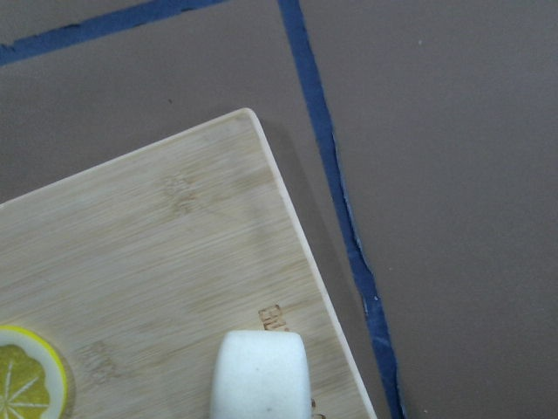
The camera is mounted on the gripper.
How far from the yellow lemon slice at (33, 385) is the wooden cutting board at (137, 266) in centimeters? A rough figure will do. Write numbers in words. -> Seven centimetres.
